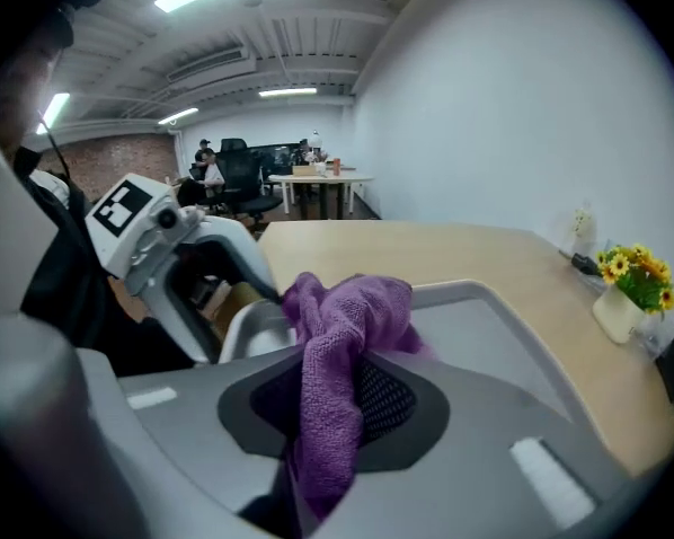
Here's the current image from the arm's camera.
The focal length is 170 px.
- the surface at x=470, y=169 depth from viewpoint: 77.5 cm
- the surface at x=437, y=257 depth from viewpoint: 26.0 cm
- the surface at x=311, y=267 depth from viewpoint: 23.3 cm
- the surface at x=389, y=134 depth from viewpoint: 175.2 cm
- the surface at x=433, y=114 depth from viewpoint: 94.3 cm
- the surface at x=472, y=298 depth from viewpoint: 16.4 cm
